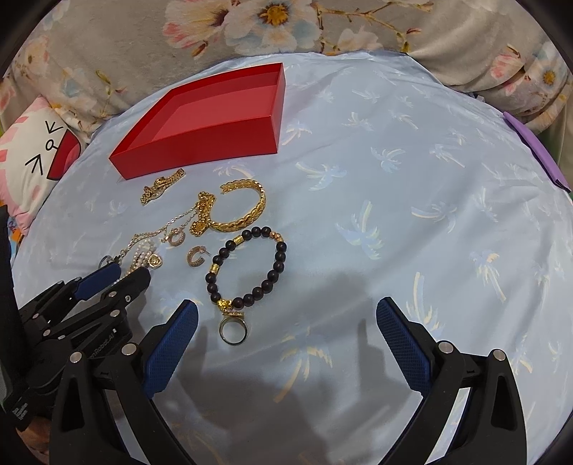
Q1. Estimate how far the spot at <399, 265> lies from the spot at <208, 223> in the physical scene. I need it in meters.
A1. 0.163 m

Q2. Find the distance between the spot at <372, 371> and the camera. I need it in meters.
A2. 0.116 m

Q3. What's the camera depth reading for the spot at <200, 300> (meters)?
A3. 0.154 m

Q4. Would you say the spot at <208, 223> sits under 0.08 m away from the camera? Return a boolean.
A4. False

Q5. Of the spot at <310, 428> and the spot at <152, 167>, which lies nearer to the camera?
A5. The spot at <310, 428>

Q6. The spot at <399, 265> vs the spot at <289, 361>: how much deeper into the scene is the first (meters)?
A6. 0.025 m

